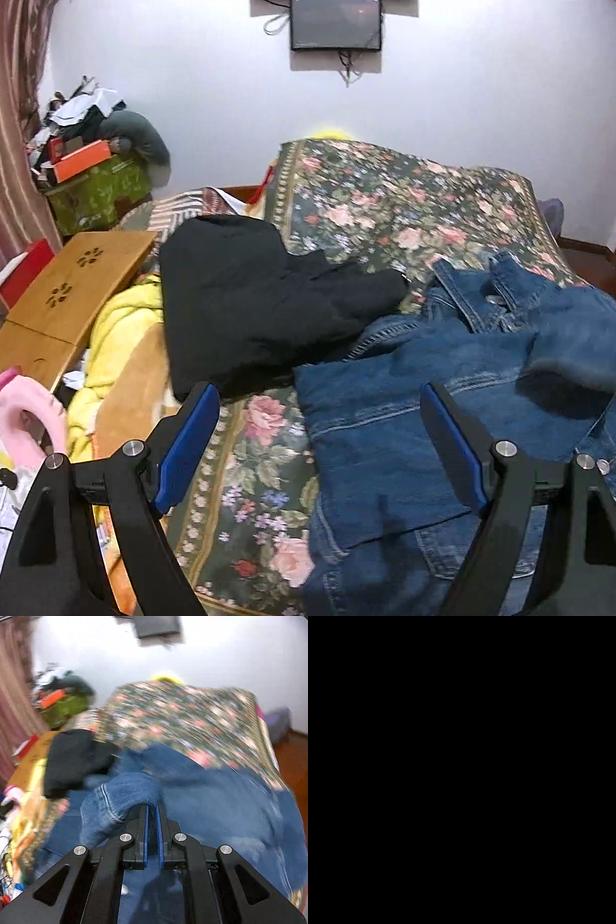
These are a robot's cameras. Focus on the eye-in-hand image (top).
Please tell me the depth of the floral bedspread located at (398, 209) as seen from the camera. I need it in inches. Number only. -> 19.6
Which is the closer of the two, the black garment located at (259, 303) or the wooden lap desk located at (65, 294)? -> black garment
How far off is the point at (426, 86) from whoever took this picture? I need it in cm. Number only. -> 106.4
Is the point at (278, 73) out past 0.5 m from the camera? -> yes
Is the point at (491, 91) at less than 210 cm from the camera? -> yes
